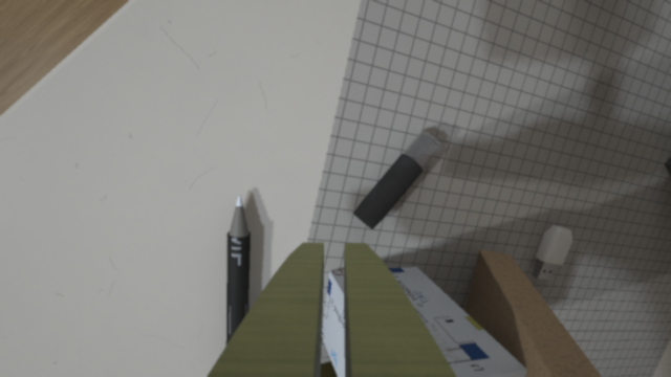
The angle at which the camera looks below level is 66°.
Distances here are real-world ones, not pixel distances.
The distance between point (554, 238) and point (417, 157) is 0.115m.
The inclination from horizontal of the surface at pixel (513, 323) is 63°.
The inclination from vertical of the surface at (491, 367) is 0°.
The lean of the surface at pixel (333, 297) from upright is 0°.
